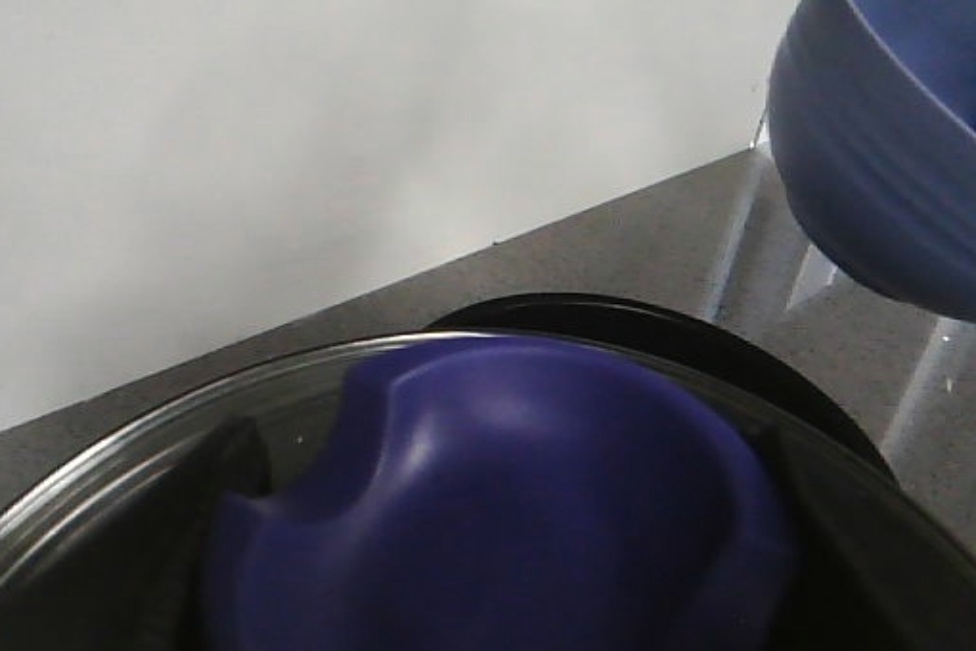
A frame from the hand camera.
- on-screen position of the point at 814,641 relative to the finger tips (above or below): below
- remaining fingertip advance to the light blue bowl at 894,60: 16 centimeters
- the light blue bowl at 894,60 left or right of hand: right
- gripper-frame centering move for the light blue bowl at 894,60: right by 11 centimeters, then up by 2 centimeters
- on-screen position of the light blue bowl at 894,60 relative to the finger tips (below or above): above
